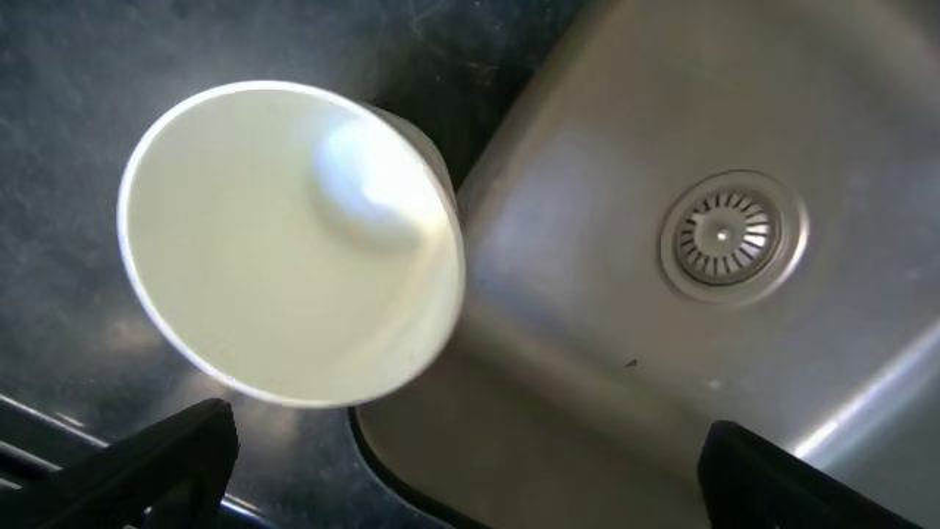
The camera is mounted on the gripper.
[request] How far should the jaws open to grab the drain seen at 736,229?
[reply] Just about 112 millimetres.
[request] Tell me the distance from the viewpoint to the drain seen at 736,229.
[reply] I'd estimate 377 millimetres.
